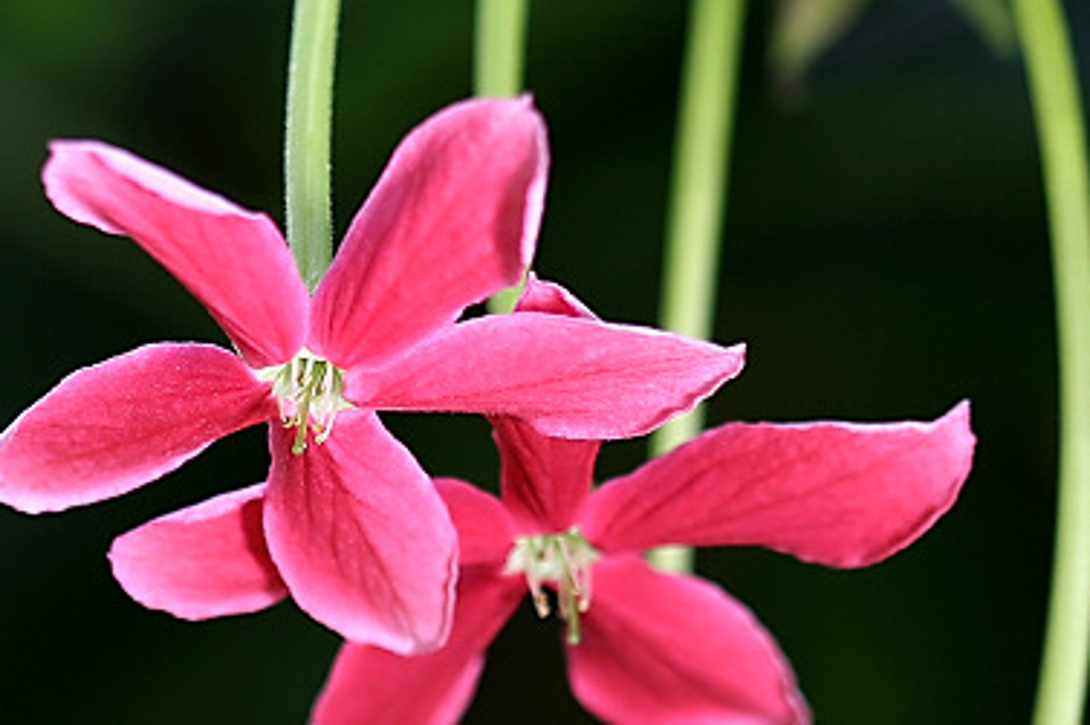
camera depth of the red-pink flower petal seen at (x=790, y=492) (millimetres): 171
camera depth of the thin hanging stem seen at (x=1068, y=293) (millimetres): 182
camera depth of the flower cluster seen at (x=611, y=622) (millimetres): 179
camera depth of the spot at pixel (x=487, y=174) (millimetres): 160
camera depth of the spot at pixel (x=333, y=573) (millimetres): 165
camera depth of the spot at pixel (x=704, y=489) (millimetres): 173
